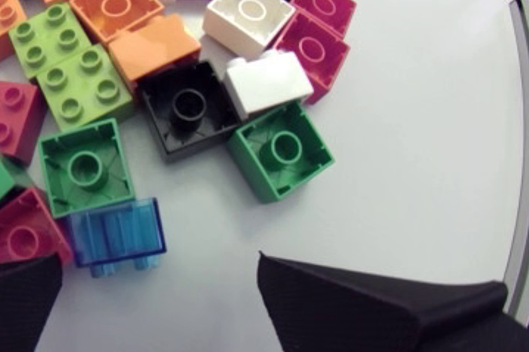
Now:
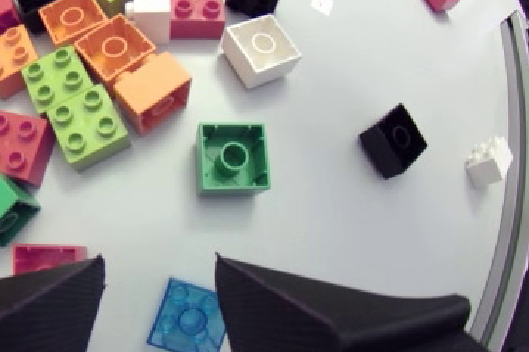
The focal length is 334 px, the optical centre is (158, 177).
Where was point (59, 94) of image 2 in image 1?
[52, 56]
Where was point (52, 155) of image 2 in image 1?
[43, 126]
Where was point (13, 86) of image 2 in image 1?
[0, 51]
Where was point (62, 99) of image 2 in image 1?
[55, 61]
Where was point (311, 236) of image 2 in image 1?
[338, 216]
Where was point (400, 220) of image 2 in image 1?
[426, 198]
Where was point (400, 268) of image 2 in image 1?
[426, 251]
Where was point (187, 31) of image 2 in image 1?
out of view
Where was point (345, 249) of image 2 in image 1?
[373, 230]
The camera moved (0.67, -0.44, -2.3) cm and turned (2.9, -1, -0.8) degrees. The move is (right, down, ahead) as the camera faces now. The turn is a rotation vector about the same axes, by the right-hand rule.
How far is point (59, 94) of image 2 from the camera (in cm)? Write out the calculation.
Match in image 1: (52, 56)
Lens distortion: too large to triangulate
Depth ≈ 16.0 cm
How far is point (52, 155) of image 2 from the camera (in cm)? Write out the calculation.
Match in image 1: (43, 126)
Lens distortion: too large to triangulate
Depth ≈ 17.3 cm
